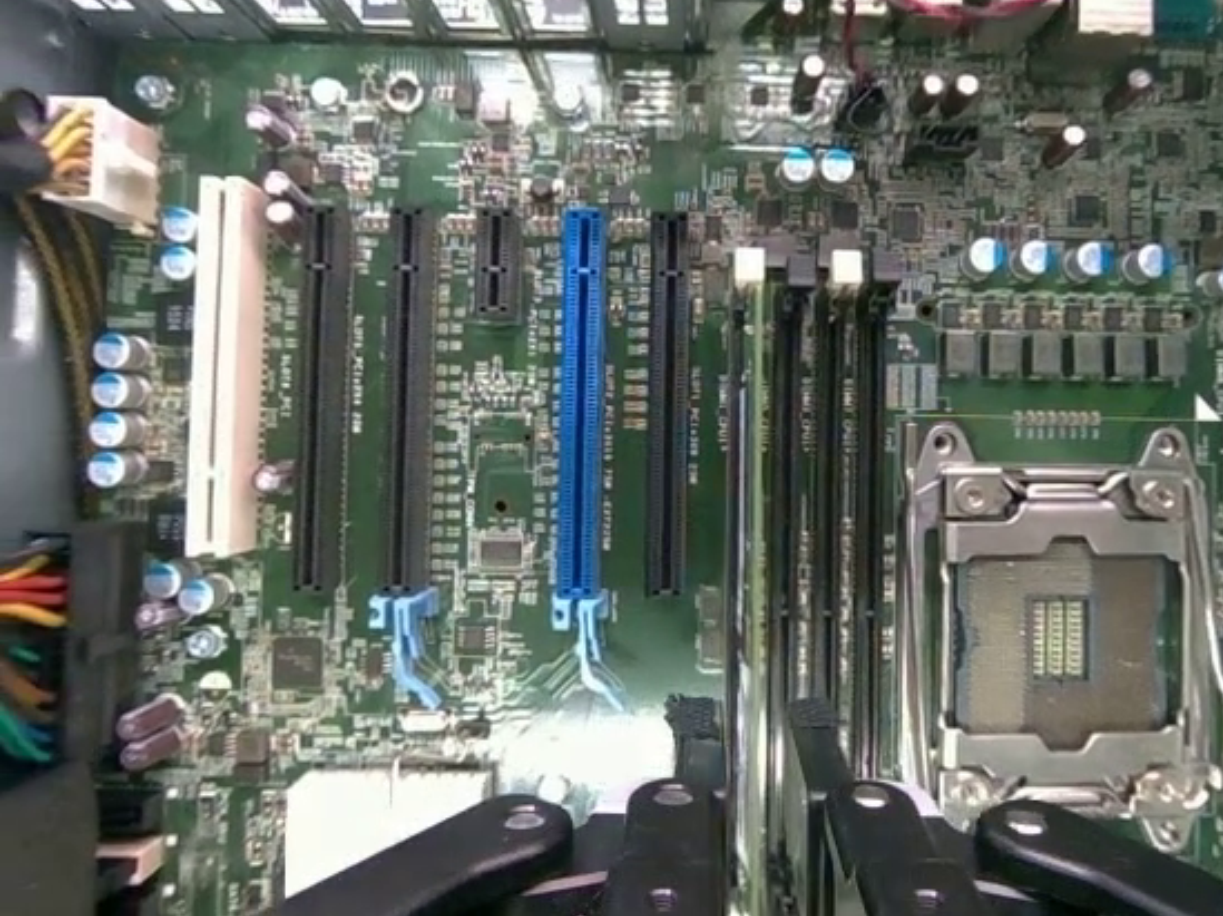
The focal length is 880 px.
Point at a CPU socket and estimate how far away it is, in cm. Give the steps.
Location: (1057, 611)
Endpoints: (899, 631), (1220, 641)
Apparent size = sqrt((1220 - 899)^2 + (641 - 631)^2) = 321 px
True size ≈ 7.8 cm
Distance = focal length * true size / apparent size = 880 * 7.8 / 321 = 21.4 cm
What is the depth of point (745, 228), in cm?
21.5
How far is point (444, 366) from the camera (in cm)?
21.1
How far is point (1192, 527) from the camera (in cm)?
21.2
